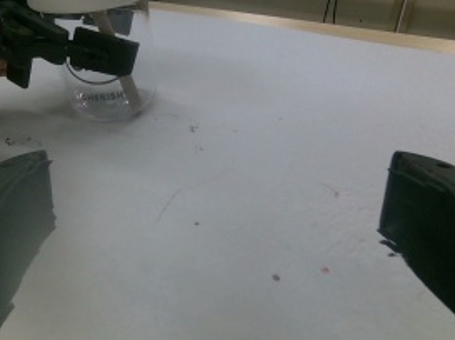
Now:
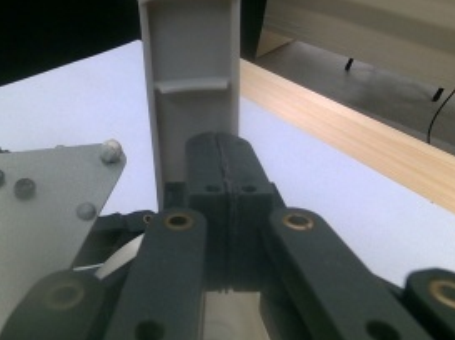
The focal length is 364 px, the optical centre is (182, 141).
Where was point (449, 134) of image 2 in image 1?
hidden
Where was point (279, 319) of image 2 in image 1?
on the gripper
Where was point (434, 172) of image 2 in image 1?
[257, 23]
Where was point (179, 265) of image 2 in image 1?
on the gripper
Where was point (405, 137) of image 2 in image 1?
[241, 13]
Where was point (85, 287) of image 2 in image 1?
on the gripper
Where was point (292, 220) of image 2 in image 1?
on the gripper
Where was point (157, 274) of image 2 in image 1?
on the gripper
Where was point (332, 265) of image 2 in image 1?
on the gripper
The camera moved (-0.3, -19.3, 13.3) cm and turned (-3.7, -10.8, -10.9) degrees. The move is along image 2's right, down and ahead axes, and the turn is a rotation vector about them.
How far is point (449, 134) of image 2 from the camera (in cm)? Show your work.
In image 1: hidden, so can't triangulate
Estimated depth ≈ 135.6 cm
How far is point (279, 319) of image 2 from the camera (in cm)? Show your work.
In image 1: it moves with the camera, so can't triangulate
Estimated depth ≈ 6.8 cm
